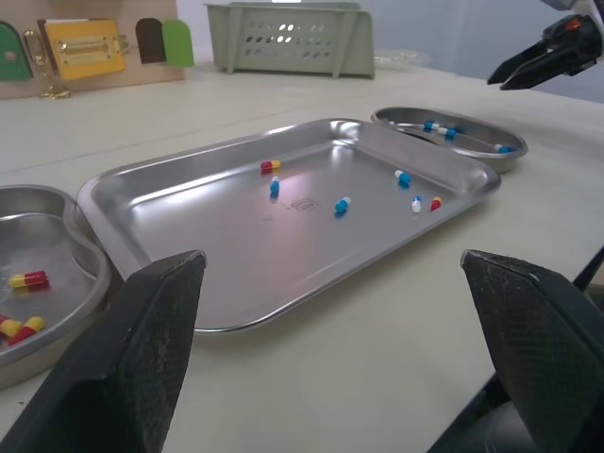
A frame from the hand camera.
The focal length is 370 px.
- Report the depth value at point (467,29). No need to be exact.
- Approximately 93 centimeters
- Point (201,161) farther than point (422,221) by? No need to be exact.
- Approximately 8 centimeters
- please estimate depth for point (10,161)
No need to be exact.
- Approximately 36 centimeters
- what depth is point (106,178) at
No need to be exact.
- Approximately 28 centimeters
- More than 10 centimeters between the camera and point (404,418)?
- Yes
